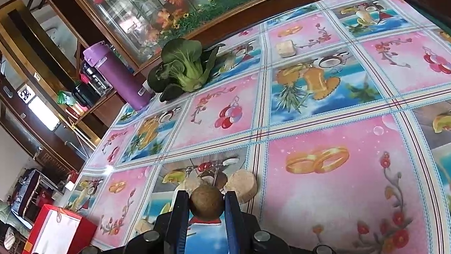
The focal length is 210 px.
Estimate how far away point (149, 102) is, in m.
0.520
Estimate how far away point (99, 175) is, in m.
0.393
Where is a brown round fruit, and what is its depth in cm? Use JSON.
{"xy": [207, 204], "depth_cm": 11.0}
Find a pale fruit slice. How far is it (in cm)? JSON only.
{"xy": [242, 182], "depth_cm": 16.1}
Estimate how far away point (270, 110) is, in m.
0.222
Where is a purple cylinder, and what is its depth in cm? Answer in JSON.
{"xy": [100, 55], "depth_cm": 42.9}
